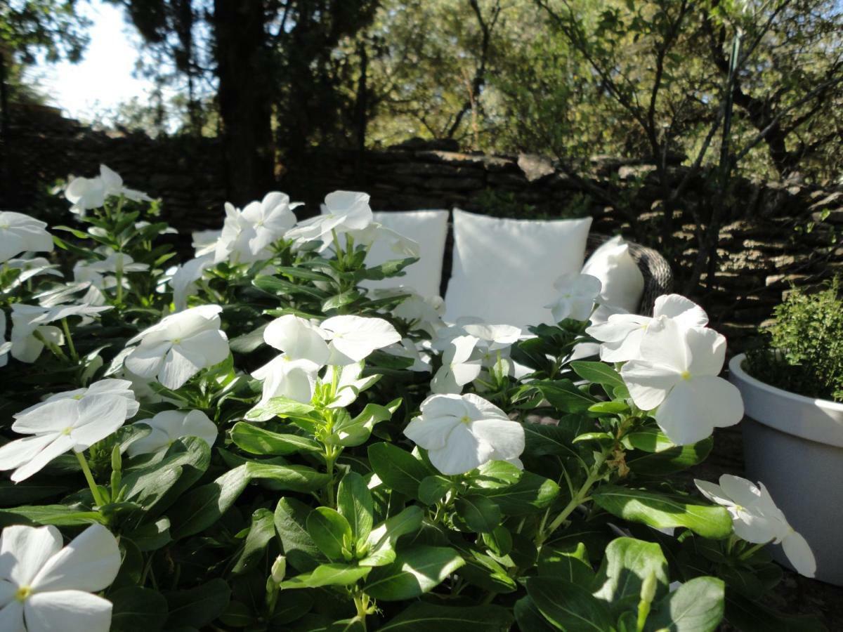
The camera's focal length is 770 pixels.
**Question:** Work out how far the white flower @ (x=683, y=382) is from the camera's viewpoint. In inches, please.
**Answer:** ~11.7 inches.

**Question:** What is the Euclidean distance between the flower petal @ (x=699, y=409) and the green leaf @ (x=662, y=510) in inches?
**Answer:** ~1.7 inches.

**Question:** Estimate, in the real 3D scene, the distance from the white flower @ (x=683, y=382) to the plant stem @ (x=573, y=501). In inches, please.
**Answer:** ~3.0 inches.

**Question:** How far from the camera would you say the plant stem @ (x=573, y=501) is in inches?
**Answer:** ~13.3 inches.

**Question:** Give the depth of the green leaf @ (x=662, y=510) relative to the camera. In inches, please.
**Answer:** ~12.0 inches.

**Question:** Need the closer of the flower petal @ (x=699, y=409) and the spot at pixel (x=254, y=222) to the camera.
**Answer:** The flower petal @ (x=699, y=409).

